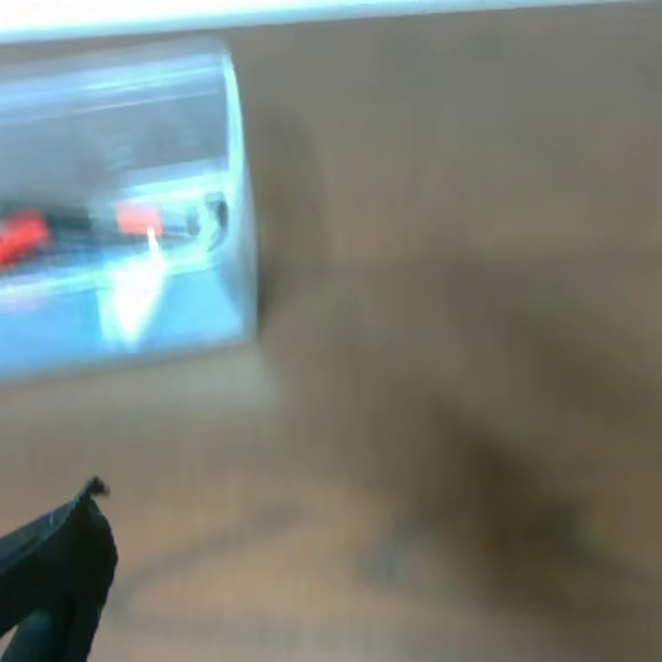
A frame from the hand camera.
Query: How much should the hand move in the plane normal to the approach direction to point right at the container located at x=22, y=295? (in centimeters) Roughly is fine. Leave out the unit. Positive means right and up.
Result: (-19, -4)
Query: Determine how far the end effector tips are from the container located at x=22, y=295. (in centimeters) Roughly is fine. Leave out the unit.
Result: 29
